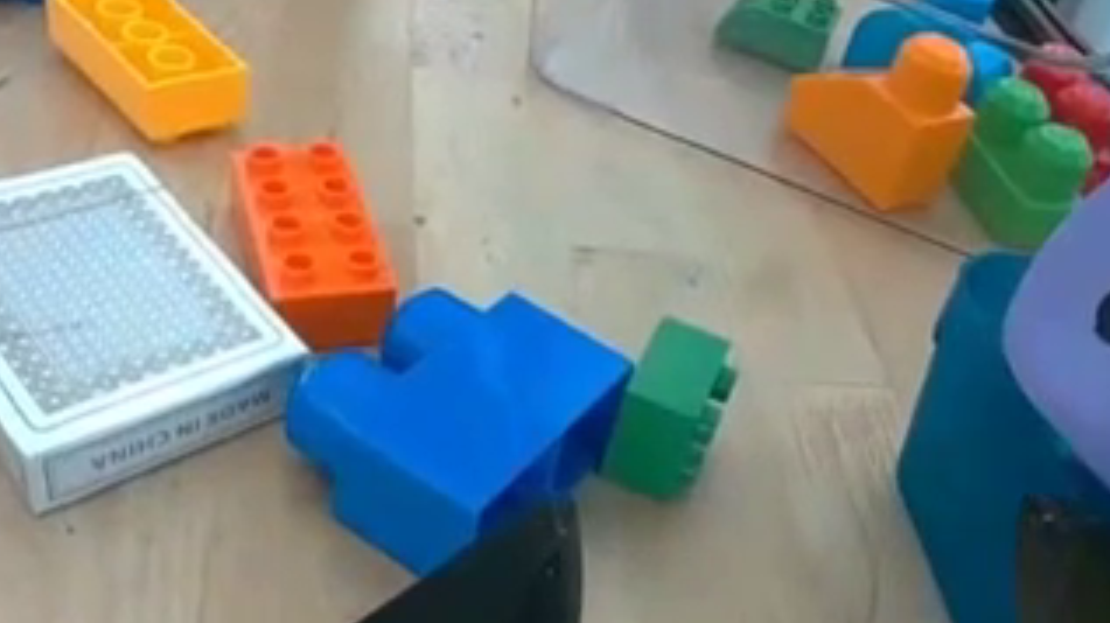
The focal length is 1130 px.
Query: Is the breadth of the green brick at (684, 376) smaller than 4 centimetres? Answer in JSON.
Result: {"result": true}
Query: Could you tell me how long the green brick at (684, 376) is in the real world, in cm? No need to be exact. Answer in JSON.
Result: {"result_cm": 4}
